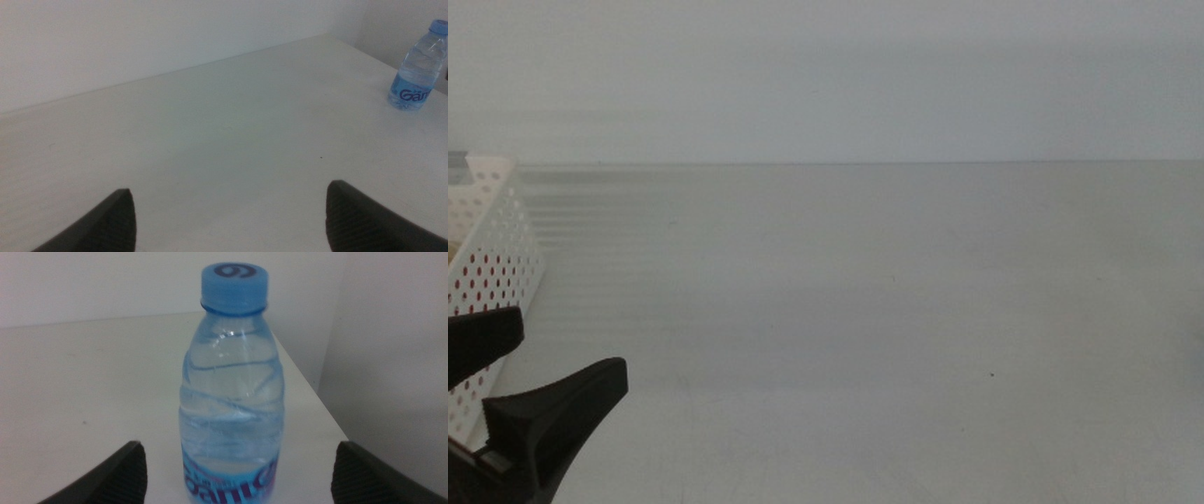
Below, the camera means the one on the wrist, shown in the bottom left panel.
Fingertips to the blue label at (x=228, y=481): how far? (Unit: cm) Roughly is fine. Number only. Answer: 7
